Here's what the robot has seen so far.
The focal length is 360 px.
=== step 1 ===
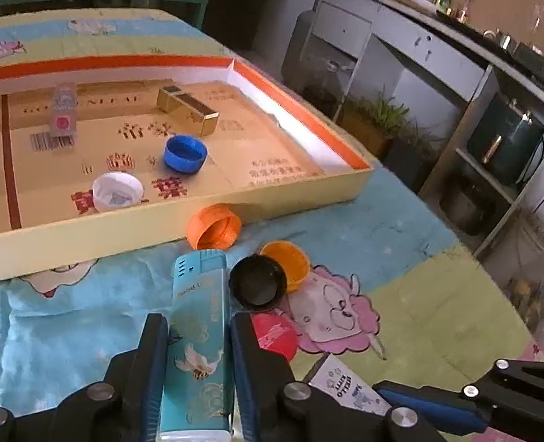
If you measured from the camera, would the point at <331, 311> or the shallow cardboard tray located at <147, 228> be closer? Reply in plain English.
The shallow cardboard tray located at <147, 228>, it seems.
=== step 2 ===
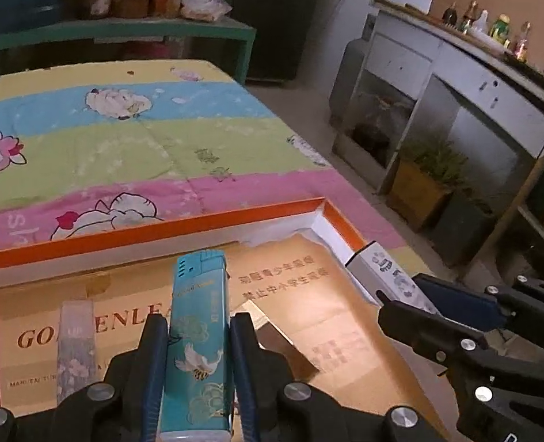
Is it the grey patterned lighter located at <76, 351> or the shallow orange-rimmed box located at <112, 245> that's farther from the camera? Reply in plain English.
The shallow orange-rimmed box is farther.
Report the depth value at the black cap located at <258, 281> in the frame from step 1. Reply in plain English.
It's roughly 18.0 cm from the lens.
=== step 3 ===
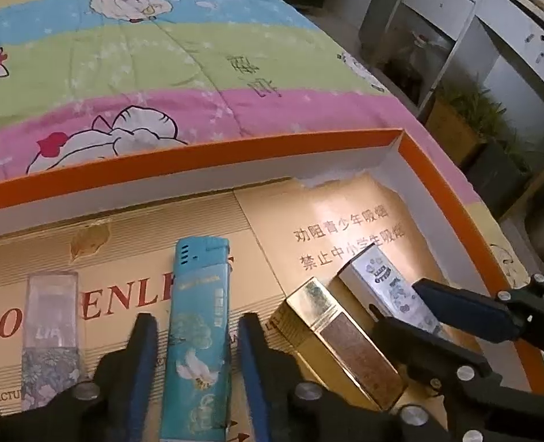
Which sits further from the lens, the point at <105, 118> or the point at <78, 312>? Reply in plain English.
The more distant is the point at <105, 118>.
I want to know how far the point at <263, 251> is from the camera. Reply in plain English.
Somewhere near 15.9 cm.
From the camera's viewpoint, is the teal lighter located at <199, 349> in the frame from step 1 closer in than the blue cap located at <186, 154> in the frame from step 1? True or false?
True.
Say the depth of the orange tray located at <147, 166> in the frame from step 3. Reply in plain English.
The orange tray located at <147, 166> in the frame from step 3 sits about 13.7 cm away.
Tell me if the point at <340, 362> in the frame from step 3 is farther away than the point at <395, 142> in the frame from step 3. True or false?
False.
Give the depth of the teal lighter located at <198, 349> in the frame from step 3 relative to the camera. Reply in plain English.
I'd estimate 11.1 cm.
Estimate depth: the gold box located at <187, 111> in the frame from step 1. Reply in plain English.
The depth is 27.9 cm.
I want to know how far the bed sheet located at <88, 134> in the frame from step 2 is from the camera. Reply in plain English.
Around 33.0 cm.
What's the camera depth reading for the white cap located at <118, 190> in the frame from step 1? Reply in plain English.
It's roughly 20.3 cm from the lens.
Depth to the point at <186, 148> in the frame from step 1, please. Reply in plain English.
That's 25.3 cm.
